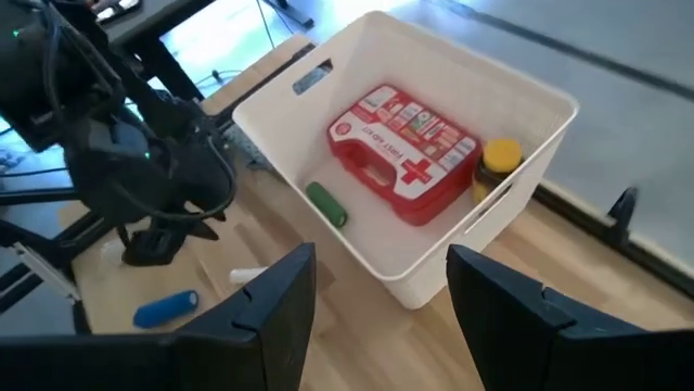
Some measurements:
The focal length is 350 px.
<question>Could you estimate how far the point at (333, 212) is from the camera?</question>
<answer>23.7 inches.</answer>
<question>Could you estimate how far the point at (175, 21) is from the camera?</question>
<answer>38.5 inches.</answer>
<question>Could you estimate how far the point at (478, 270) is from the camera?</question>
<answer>3.3 inches.</answer>
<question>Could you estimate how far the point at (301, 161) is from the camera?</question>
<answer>25.6 inches.</answer>
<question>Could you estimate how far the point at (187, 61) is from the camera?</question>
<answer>100.0 inches.</answer>
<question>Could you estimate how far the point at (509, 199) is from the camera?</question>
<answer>16.5 inches.</answer>
